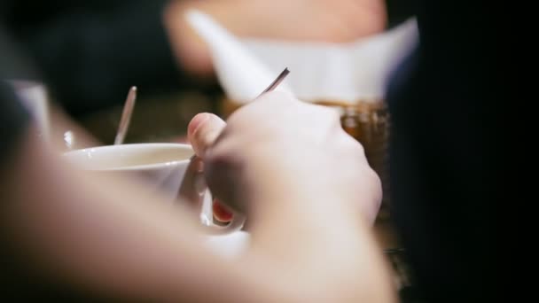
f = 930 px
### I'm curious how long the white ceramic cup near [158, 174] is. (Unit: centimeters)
roughly 11.6cm

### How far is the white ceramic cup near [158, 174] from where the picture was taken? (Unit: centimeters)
roughly 54.8cm

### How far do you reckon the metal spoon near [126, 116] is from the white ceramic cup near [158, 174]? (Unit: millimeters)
roughly 167mm

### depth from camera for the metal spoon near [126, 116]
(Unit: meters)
roughly 0.704m

